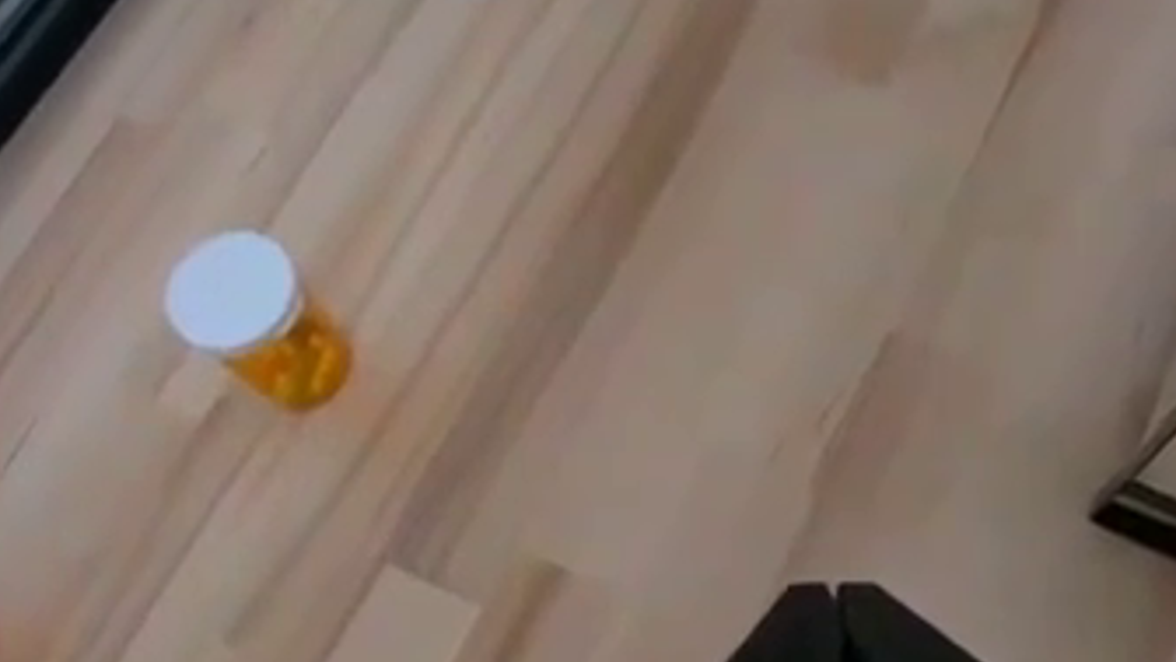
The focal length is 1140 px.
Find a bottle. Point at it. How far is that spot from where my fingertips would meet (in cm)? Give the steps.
Where the fingertips would meet: at (844, 646), depth ~ 11.0 cm
Bottle: at (246, 313), depth ~ 38.7 cm
Forward = object depth - fingertip depth = 38.7 - 11.0 = 27.7 cm
Right of the fingertips ~ -17.9 cm
Down from the fingertips ~ -6.5 cm
Distance = sqrt(forward**2 + right**2 + down**2) = sqrt(27.7**2 + (-17.9)**2 + (-6.5)**2) = 33.6 cm
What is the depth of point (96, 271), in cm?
47.0
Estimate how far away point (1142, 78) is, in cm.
48.3
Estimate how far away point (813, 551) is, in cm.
42.0
